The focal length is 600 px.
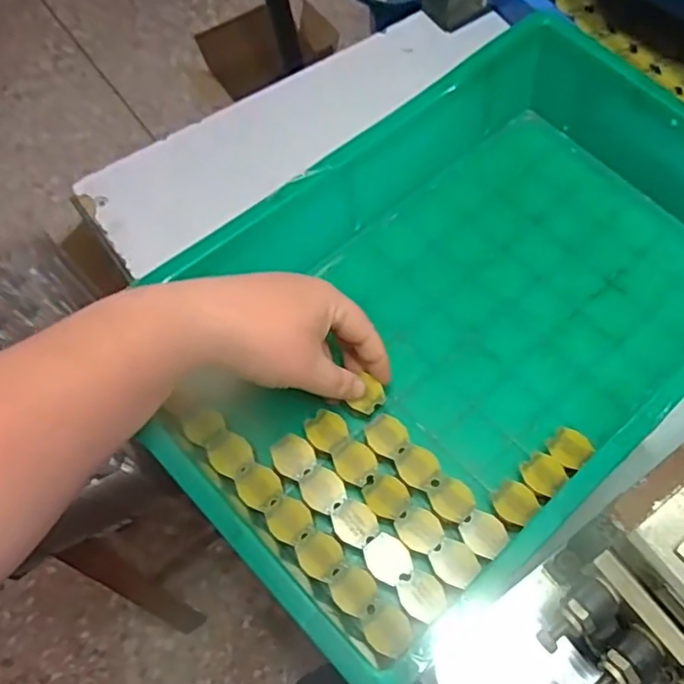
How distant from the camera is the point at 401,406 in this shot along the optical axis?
428 mm

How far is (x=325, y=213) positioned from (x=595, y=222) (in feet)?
0.721

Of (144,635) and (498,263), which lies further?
(144,635)

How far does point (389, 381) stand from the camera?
1.427 ft

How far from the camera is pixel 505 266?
0.482 metres

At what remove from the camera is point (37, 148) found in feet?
5.488

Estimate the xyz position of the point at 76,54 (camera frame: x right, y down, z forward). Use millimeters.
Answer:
(-629, -691, 1757)

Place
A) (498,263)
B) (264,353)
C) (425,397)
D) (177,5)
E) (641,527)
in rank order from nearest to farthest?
1. (641,527)
2. (264,353)
3. (425,397)
4. (498,263)
5. (177,5)

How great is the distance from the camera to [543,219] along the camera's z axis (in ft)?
1.629

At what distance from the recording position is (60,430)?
30.9 centimetres

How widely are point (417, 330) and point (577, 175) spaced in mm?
202

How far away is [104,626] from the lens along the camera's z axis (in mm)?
1084

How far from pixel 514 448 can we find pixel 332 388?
0.440 ft

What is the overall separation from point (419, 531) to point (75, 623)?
98.0 centimetres

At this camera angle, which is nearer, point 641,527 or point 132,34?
point 641,527

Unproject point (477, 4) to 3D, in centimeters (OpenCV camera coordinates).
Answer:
(14.1, -32.5, 63.2)

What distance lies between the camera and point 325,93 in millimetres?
594

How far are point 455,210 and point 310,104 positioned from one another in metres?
0.176

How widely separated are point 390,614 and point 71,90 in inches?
66.76

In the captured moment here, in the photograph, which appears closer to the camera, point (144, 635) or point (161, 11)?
point (144, 635)

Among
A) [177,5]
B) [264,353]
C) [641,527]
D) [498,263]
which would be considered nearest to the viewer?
[641,527]

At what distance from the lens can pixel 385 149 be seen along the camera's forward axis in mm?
468

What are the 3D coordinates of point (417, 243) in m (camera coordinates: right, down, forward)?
(0.066, -0.076, 0.499)
